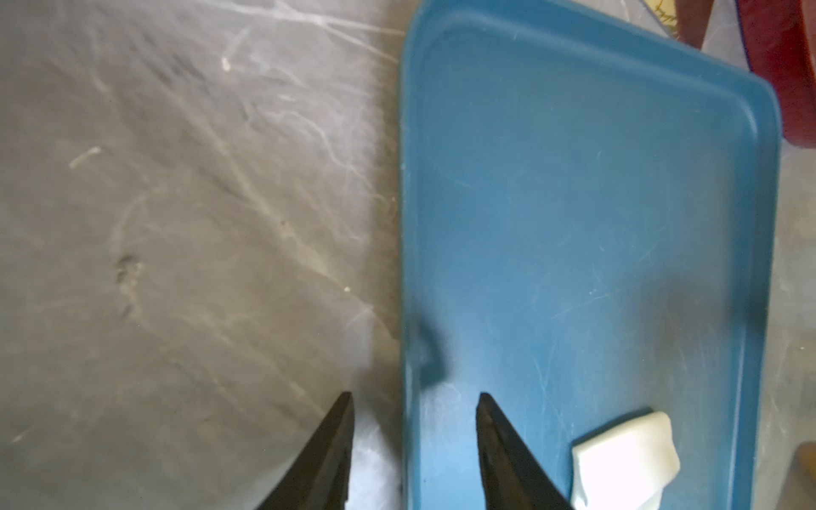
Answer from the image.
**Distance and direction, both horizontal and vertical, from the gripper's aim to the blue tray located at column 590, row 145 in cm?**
8.4 cm right, 6.7 cm up

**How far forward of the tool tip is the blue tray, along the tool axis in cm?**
about 7.6 cm

